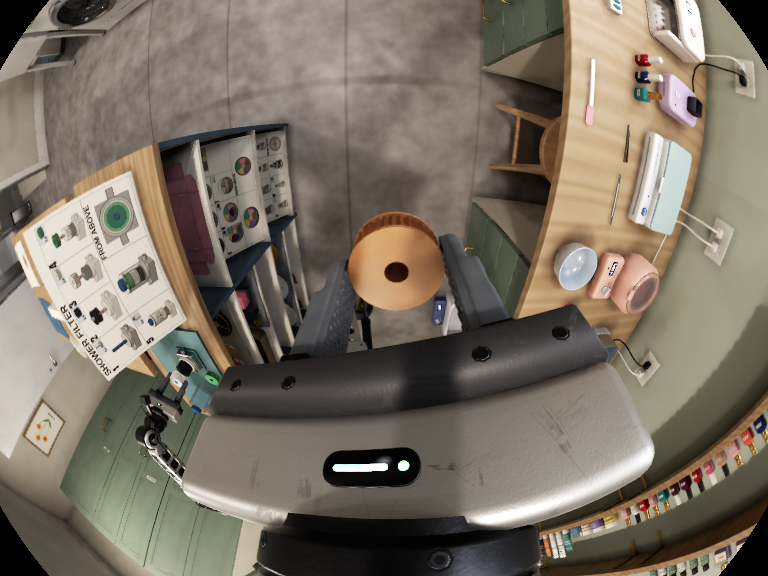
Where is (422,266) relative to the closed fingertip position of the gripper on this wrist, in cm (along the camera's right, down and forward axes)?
(1.3, 0.4, -1.3)

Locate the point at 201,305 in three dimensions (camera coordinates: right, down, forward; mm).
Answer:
(-471, 45, 575)

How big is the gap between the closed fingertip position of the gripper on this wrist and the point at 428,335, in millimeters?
1692

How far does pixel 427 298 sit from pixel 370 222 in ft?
0.18

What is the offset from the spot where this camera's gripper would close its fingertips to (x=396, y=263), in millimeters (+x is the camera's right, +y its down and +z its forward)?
(1, 0, 11)

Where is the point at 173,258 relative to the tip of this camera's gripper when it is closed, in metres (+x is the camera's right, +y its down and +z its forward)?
(-0.502, -0.054, 0.335)

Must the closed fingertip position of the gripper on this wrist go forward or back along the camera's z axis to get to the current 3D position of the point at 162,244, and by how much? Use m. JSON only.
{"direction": "forward", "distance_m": 0.314}

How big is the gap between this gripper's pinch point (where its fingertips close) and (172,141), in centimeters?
62.6

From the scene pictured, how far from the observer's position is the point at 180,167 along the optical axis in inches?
20.34

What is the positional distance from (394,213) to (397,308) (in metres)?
0.06

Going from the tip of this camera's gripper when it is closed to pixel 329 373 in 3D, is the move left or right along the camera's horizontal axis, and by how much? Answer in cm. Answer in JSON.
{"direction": "left", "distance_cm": 2.1}

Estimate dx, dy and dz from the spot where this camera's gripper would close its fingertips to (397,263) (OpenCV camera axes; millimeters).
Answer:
(1, 0, 11)

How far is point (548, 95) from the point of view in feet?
2.90

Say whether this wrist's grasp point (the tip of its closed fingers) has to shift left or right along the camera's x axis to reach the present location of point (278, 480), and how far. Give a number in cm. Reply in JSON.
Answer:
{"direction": "left", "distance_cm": 2.9}

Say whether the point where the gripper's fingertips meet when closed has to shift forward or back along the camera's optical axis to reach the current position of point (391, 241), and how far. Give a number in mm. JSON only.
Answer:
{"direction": "back", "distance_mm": 20}

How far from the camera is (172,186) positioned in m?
0.55

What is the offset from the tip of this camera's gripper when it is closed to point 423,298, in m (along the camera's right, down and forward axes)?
(0.016, 0.021, -0.001)

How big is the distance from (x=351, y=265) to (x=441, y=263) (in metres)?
0.05

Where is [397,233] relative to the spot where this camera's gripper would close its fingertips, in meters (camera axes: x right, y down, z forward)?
(0.000, -0.012, -0.023)

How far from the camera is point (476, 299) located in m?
0.09
